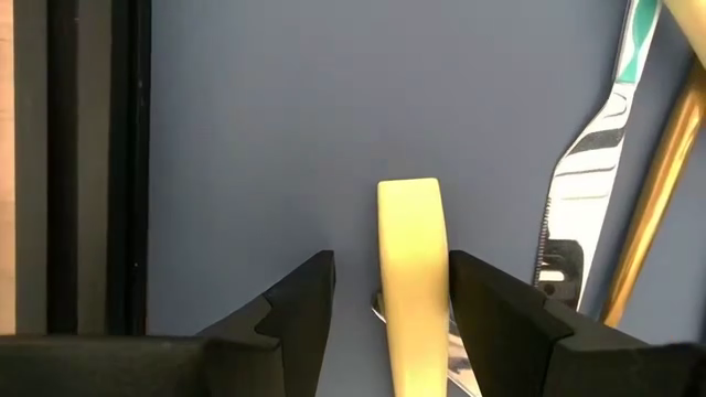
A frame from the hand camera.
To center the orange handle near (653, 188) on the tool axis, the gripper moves 8.8 centimeters right and 2.0 centimeters up.
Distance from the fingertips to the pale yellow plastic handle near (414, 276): 1.2 centimeters.
